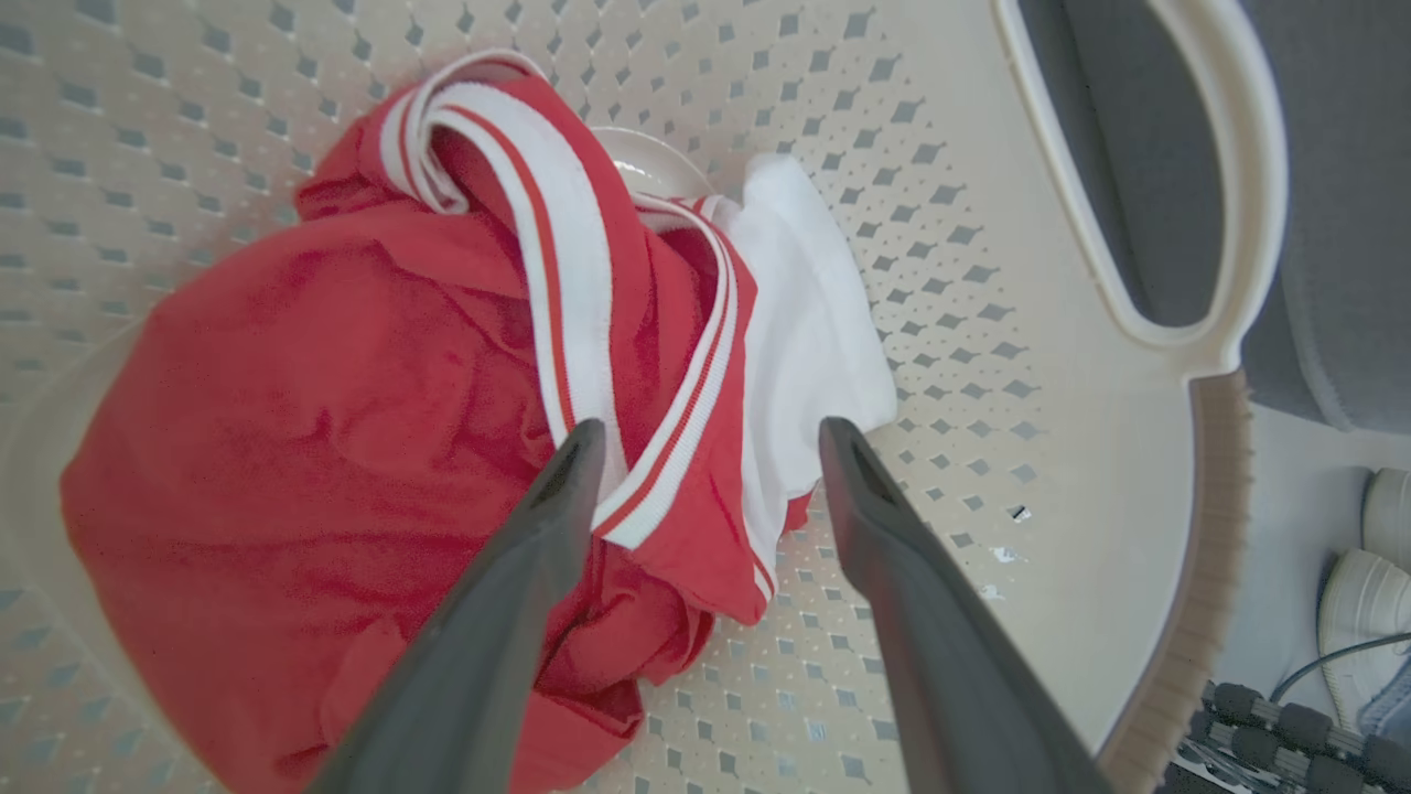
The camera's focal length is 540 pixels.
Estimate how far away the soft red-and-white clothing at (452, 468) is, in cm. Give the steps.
True size ≈ 25.3 cm
Edge pixels: (174, 726), (787, 159)
Size in pixels = √((787 - 174)² + (726 - 159)²) = 835 px
Depth = focal length · true size / size in pixels = 540 · 25.3 / 835 = 16.4 cm
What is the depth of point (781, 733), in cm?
14.5
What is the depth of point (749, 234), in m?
0.157
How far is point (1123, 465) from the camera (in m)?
0.126
